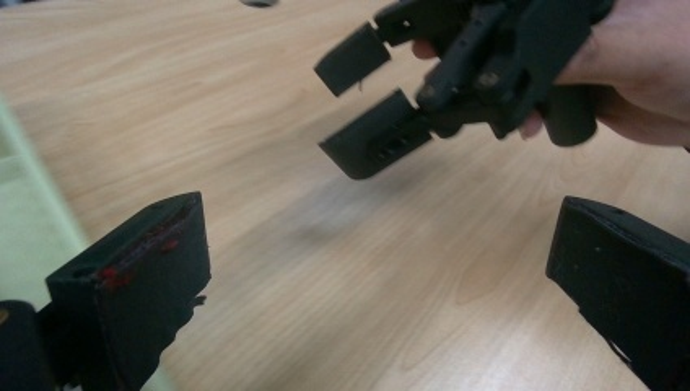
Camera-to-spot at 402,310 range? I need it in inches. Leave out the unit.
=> 8.9
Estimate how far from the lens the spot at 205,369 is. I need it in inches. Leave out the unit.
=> 7.4
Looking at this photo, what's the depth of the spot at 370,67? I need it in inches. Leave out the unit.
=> 8.1
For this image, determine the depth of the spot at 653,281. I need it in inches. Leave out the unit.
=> 2.5
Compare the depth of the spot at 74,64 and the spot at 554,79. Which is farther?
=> spot at 74,64
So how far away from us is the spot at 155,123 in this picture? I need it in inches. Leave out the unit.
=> 11.2
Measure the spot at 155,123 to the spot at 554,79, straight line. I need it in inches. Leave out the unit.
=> 11.0
